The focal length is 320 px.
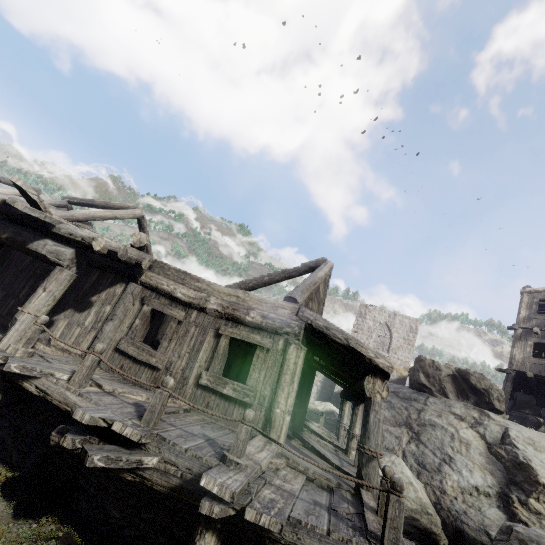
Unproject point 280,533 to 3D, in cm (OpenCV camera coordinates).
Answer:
(10, 309, 386)

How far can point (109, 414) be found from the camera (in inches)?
194

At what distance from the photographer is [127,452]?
4631 mm

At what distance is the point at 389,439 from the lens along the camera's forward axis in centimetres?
1580

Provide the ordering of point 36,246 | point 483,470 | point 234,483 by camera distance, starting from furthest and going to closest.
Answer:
point 483,470 > point 36,246 > point 234,483

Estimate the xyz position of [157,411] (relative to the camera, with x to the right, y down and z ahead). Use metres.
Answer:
(-1.82, 2.20, 5.13)

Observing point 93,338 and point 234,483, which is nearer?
point 234,483

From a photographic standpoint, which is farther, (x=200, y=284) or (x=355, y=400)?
(x=355, y=400)

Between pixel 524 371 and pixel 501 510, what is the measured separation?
31.1 feet

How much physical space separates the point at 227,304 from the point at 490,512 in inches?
497

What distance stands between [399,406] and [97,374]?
1551 cm

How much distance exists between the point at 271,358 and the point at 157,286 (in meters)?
3.66

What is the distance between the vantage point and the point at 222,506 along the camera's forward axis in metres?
3.93

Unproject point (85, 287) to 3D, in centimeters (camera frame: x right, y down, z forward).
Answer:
(-521, 42, 897)

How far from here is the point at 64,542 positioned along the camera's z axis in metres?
6.00

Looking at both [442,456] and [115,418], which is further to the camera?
[442,456]

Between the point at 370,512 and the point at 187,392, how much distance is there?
14.0ft

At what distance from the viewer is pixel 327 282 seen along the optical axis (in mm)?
12910

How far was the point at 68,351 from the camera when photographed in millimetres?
8143

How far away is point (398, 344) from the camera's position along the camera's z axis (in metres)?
31.3

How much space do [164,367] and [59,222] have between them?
3999mm

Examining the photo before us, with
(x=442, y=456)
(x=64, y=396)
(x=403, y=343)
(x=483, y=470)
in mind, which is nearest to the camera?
(x=64, y=396)

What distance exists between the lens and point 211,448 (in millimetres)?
5246
